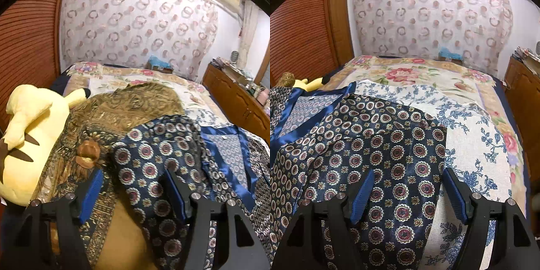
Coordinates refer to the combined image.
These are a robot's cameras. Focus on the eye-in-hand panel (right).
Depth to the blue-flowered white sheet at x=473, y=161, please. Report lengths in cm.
12.9 cm

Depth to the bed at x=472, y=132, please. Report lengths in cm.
15.6 cm

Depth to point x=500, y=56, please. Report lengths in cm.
114.4 cm

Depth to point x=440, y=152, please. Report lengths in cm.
13.1 cm

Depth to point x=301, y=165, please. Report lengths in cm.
12.1 cm

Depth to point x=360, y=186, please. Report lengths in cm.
8.5 cm

